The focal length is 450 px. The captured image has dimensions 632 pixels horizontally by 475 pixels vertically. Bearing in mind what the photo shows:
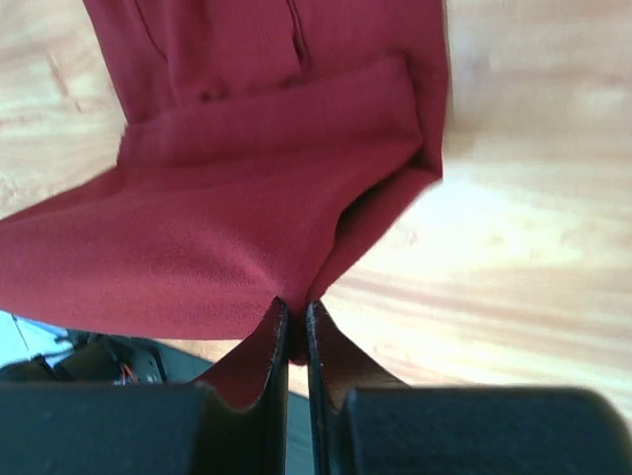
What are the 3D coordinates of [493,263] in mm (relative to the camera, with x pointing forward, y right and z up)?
(249, 98, -15)

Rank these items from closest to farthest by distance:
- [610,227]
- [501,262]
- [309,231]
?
1. [309,231]
2. [610,227]
3. [501,262]

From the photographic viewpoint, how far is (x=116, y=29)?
319mm

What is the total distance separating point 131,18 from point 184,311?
241mm

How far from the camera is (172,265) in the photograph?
16.9 cm

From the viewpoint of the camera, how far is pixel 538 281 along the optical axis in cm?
23.9

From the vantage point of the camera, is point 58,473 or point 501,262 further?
point 501,262

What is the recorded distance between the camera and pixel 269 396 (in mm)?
71

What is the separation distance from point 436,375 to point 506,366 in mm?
49

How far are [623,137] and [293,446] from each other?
366 mm

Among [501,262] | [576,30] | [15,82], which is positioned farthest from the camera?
[15,82]

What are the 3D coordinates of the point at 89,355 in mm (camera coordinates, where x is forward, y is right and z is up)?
(519, -272, -142)

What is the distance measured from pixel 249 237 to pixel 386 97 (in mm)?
123

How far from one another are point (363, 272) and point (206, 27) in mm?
185

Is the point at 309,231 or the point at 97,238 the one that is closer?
the point at 309,231

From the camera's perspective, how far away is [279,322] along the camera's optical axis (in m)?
0.115

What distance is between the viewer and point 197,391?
0.033m

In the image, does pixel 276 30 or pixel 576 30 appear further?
pixel 276 30

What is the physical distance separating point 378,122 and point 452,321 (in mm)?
131

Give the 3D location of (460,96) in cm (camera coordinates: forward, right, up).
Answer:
(22.3, 7.1, 7.0)

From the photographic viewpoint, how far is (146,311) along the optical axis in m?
0.185

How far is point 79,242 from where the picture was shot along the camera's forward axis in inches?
7.89

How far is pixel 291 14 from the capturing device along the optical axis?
0.245 metres
